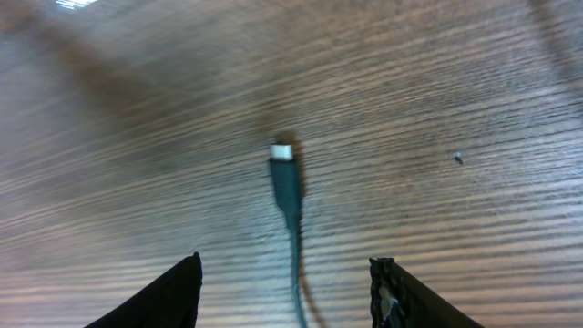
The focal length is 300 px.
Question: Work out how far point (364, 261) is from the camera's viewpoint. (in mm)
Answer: Roughly 137 mm.

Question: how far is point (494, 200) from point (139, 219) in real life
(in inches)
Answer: 6.5 in or so.

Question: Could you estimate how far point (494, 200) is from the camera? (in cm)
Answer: Looks like 11.2 cm.

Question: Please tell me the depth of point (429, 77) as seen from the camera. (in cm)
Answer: Close to 9.9 cm.

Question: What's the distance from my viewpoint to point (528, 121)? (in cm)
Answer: Looks like 9.9 cm.

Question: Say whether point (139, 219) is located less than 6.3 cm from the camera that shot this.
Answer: no

